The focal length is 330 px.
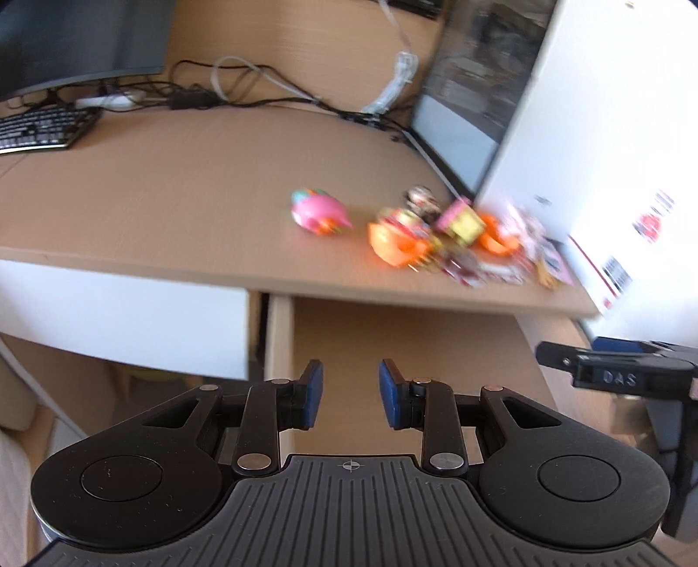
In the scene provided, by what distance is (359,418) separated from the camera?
325 millimetres

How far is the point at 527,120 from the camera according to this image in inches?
12.42

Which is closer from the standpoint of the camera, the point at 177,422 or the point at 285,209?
the point at 177,422

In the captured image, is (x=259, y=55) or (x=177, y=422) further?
(x=259, y=55)

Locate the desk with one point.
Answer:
(174, 196)

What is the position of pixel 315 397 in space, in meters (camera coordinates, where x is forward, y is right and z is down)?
(0.111, -0.012, 0.035)

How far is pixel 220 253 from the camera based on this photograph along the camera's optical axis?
0.273 metres

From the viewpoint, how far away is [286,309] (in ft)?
0.940

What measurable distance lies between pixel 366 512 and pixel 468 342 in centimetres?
42.9

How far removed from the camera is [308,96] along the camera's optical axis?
0.639m

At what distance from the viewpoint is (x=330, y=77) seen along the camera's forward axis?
61.5 cm

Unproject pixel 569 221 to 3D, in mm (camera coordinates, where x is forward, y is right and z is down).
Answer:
(436, 352, -120)

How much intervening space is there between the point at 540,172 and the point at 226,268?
40.6 cm

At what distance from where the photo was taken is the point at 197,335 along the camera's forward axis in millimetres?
313

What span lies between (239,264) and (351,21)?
624 mm

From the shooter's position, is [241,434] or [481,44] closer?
[241,434]

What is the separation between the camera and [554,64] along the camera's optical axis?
0.858 feet

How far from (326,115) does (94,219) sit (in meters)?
0.576
